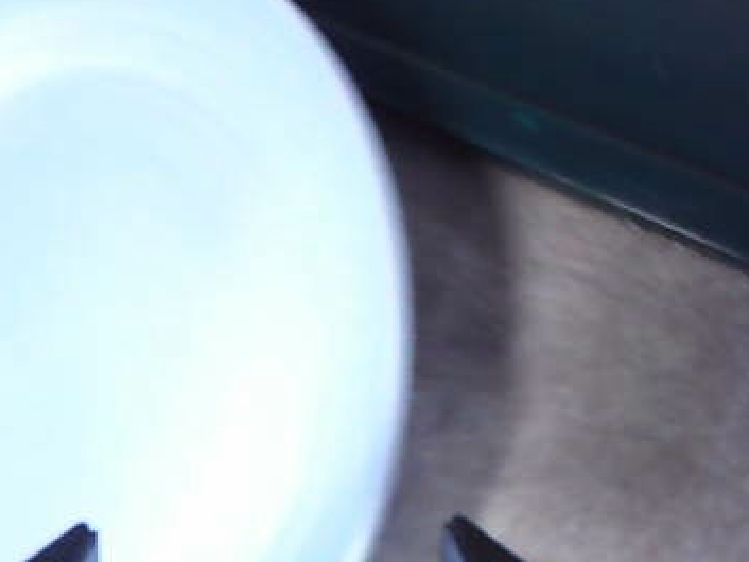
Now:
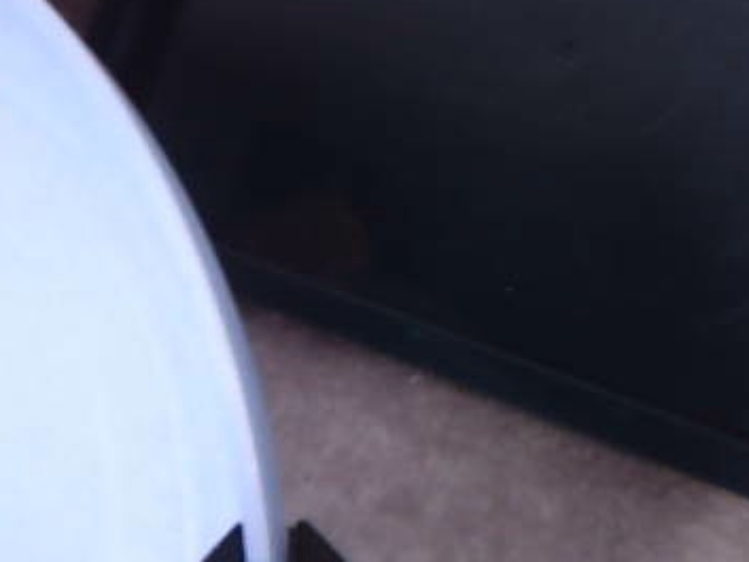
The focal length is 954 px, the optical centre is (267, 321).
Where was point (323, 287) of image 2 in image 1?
[412, 61]
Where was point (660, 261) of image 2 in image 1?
out of view
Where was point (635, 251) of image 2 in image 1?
out of view
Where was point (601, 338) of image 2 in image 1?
out of view
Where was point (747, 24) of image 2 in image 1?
out of view
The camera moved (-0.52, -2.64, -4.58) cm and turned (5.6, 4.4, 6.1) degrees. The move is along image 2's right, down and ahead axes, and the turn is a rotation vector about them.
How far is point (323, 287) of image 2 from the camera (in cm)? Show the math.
Same point in image 1: (412, 61)
Lens distortion: small
With the camera's turn undone = (412, 61) rotated by (-5.6, -4.4, -6.1) degrees = (313, 151)
Shift in y = 151 - 287 = -136 px
Pixels from centre = 151 - 321 = -170 px
Depth = (focal length · move down - pixels from centre · move ahead) / shift = (954 · (-2.64) - (-170) · (-4.58)) / (-136) = (-2518.56 - 778.6) / (-136) = -3297.16 / (-136) = 24.2 cm
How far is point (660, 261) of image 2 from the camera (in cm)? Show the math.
Same point in image 1: out of view, so can't triangulate
Estimated depth ≈ 21.2 cm
